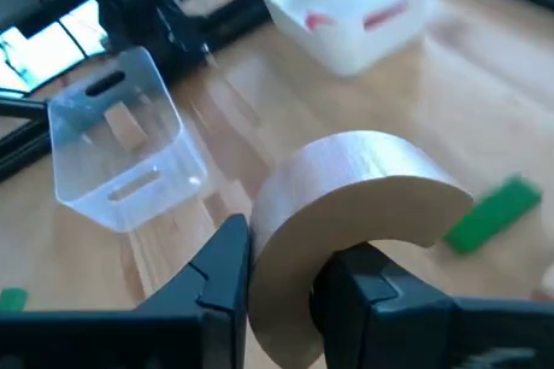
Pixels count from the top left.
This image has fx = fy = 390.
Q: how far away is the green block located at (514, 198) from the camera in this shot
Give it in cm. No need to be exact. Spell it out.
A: Twenty-nine centimetres.
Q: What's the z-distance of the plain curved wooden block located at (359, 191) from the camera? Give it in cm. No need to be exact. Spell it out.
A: Eight centimetres.
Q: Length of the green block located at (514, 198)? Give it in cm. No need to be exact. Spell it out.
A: Eight centimetres.
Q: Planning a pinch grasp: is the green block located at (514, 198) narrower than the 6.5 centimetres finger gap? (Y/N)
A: Y.
